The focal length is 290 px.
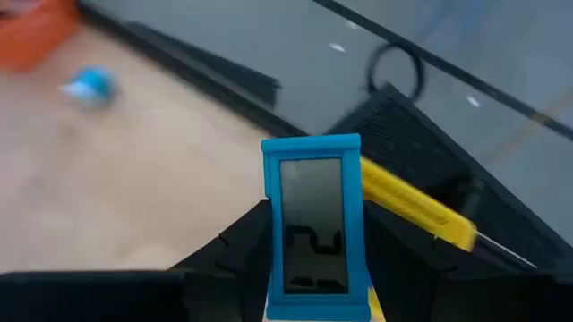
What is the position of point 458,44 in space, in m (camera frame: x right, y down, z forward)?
(0.800, -0.551, 1.344)

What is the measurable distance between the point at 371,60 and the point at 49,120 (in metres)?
1.226

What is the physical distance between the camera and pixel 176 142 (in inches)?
12.65

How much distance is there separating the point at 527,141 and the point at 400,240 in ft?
4.931

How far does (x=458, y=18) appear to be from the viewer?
4.568 feet

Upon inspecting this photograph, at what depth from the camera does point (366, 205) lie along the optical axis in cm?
10.0

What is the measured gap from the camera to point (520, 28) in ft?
4.623

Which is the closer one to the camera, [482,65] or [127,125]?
[127,125]

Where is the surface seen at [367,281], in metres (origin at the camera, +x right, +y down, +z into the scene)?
(0.026, 0.039, 0.093)

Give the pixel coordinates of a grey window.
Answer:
(312, 223)

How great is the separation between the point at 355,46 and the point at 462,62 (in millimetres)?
495

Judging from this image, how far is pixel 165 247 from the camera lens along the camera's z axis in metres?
0.285

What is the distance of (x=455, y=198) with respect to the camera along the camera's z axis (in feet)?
1.007

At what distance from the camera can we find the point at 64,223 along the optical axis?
0.930 feet

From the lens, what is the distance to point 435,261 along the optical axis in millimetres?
62

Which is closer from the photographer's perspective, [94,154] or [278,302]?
[278,302]

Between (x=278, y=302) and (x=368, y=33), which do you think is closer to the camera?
(x=278, y=302)

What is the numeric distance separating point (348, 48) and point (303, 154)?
4.365ft
